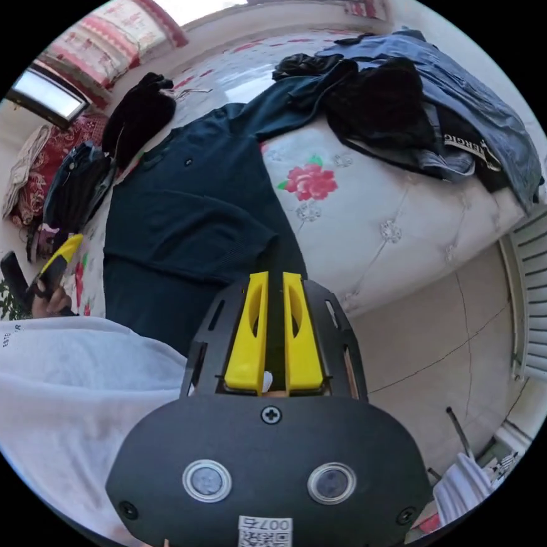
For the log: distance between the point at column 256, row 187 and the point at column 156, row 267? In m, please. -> Approximately 0.259 m
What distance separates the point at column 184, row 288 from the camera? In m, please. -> Approximately 0.296 m
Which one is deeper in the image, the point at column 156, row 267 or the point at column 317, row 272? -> The point at column 156, row 267
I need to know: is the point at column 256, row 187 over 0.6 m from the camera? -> No
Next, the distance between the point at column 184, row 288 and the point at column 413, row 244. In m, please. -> Approximately 0.392 m
